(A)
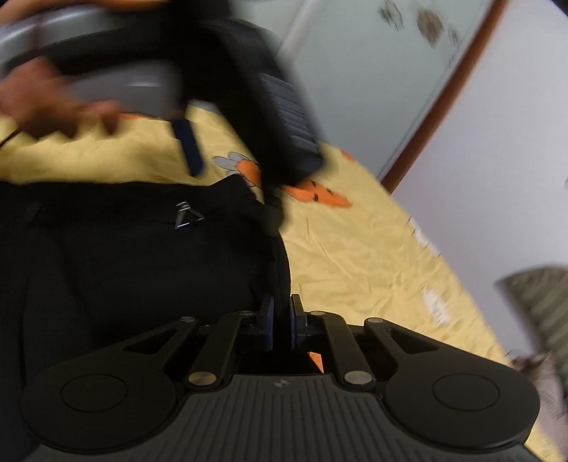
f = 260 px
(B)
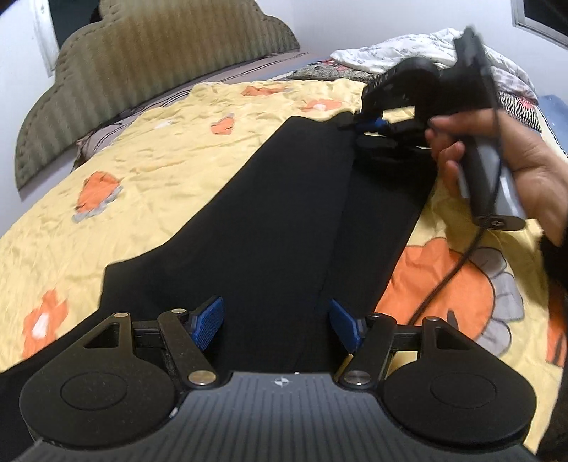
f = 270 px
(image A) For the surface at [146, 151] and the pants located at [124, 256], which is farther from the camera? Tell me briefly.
The surface at [146, 151] is more distant.
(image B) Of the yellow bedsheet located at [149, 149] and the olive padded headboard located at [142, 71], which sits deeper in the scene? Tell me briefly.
The olive padded headboard is further.
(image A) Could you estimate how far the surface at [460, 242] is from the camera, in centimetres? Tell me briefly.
Its depth is about 102.6 cm.
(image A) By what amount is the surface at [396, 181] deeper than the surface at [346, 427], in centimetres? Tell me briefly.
The surface at [396, 181] is 120.4 cm farther back.
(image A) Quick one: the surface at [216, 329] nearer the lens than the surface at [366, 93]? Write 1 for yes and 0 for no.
1
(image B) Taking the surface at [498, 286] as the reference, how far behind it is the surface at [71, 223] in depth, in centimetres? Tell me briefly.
17.0 cm behind.
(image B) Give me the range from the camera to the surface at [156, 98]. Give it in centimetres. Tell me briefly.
It's 115.3 cm away.
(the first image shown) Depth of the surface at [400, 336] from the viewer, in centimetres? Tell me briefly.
About 7.8 cm from the camera.
